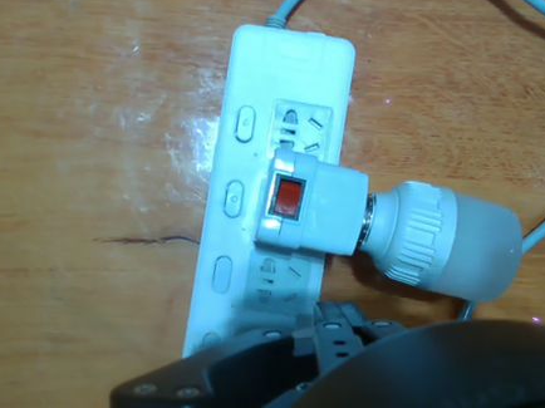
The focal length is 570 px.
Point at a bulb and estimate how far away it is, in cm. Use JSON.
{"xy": [441, 236], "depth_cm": 24.7}
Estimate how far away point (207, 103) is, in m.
0.35
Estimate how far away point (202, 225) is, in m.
0.34
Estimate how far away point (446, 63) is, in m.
0.35
